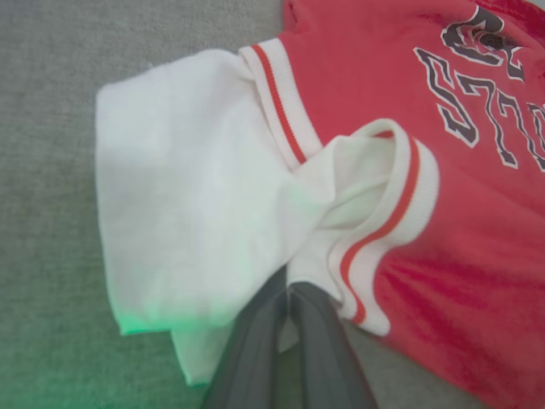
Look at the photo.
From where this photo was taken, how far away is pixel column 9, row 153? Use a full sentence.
The distance between the lens and pixel column 9, row 153 is 0.08 meters.
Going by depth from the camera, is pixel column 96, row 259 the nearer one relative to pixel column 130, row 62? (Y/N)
Y
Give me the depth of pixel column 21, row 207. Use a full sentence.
The depth of pixel column 21, row 207 is 0.08 meters.
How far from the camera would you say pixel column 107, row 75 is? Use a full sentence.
Pixel column 107, row 75 has a depth from the camera of 0.10 meters.
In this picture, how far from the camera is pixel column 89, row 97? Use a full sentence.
Seen from the camera, pixel column 89, row 97 lies at a depth of 0.09 meters.
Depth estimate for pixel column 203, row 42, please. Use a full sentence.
Pixel column 203, row 42 appears at a camera distance of 0.11 meters.
